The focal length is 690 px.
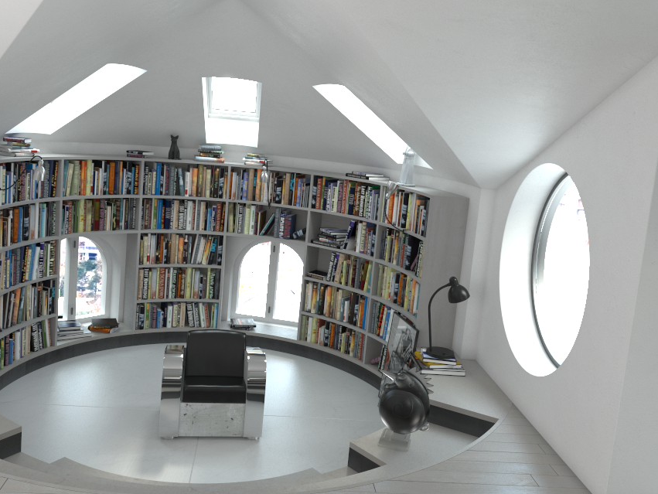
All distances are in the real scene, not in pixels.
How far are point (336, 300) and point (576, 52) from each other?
437 centimetres

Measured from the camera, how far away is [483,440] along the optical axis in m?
4.45

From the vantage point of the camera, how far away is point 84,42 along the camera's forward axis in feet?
14.6

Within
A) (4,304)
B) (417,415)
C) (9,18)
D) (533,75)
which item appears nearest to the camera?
(9,18)

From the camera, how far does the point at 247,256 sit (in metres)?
31.0

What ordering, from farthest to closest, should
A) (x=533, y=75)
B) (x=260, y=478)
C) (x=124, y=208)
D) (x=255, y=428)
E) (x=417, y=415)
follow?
(x=124, y=208) > (x=255, y=428) > (x=260, y=478) > (x=417, y=415) > (x=533, y=75)

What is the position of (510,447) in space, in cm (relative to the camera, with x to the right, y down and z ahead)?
(114, 125, 438)

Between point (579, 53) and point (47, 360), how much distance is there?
5590mm

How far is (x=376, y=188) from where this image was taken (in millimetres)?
7016

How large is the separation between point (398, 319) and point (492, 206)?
1461 mm

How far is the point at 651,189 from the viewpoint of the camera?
3486 mm

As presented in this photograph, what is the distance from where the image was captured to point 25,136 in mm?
6337

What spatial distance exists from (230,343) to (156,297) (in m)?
1.92

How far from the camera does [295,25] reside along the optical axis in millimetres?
4672

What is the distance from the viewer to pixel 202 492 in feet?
12.7

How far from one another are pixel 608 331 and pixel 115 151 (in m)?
5.38

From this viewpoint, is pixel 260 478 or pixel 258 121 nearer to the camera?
pixel 260 478

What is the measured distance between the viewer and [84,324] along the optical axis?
753cm

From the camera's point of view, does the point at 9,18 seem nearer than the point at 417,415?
Yes

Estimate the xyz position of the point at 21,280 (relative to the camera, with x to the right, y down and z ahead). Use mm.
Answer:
(-2816, 303, 6242)

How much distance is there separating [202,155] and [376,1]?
4.61m

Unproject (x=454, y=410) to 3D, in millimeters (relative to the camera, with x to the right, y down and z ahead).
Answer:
(888, 1160, 4945)

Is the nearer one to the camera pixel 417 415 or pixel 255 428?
pixel 417 415
